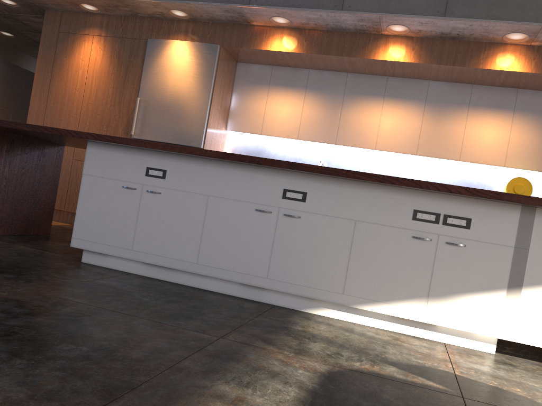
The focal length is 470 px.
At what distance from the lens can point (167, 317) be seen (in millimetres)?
2407

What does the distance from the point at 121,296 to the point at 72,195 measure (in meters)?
3.82

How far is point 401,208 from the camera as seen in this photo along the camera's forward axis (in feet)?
9.66

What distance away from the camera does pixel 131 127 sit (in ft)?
19.1

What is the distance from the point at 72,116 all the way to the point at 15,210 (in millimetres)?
2135

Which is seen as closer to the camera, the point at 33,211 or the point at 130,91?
the point at 33,211

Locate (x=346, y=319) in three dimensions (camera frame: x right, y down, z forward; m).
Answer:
(0.37, 0.69, 3.06)

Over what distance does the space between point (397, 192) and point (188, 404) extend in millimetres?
1932

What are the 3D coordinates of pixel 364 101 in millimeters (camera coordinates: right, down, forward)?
(896, -1359, 5681)

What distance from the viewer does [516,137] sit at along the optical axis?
5.26 m

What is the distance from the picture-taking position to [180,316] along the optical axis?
2.48 metres

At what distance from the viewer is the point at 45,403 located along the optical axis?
4.32ft

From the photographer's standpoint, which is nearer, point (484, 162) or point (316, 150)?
point (484, 162)

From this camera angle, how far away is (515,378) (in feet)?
7.83

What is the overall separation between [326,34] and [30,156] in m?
3.31

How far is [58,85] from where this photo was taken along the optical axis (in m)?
6.08

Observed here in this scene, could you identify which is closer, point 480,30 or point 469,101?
point 480,30

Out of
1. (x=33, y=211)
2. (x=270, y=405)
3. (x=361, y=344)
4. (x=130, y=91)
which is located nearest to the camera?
(x=270, y=405)

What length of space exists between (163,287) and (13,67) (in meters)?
5.91

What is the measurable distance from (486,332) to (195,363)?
1.83 m

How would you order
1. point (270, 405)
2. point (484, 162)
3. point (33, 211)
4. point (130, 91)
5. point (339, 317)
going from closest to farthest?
point (270, 405), point (339, 317), point (33, 211), point (484, 162), point (130, 91)

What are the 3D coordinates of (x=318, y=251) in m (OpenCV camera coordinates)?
(0.18, 0.25, 3.06)

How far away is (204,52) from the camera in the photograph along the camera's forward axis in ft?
18.2
